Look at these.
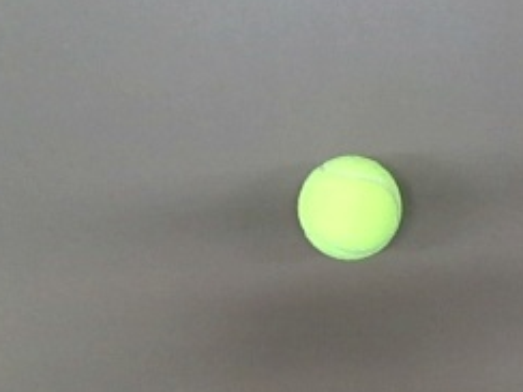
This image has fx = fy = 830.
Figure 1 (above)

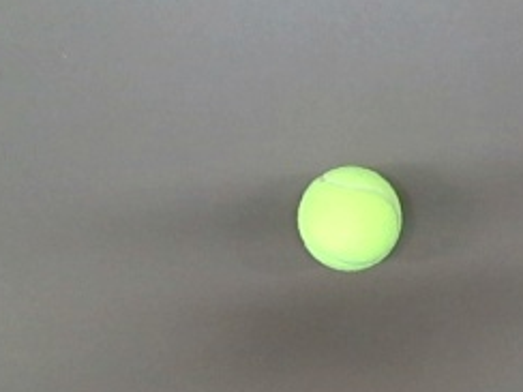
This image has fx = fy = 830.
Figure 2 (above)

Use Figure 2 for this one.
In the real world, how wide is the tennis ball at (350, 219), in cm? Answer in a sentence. Side to side, the width of the tennis ball at (350, 219) is about 6.2 centimeters.
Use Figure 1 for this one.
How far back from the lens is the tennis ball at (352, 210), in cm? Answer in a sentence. The tennis ball at (352, 210) appears at a camera distance of 48.0 centimeters.
